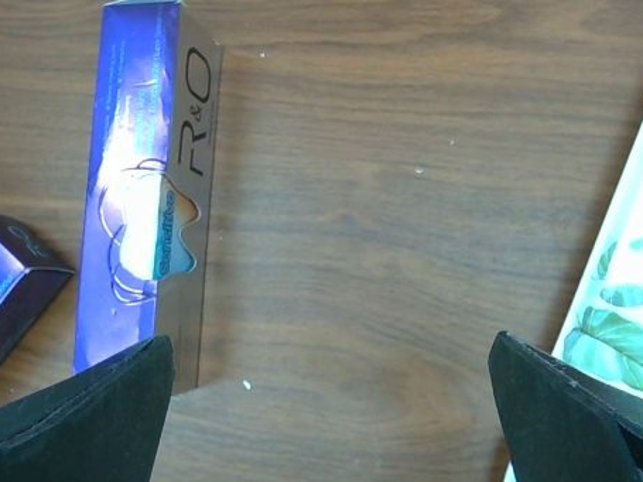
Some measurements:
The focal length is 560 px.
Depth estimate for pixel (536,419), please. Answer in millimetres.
114 millimetres
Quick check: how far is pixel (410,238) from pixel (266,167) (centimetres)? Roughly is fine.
8 centimetres
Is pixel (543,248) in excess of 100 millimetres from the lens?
yes
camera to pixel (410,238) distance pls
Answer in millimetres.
277 millimetres
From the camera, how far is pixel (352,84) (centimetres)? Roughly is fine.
29 centimetres
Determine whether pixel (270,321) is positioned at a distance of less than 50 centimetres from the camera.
yes
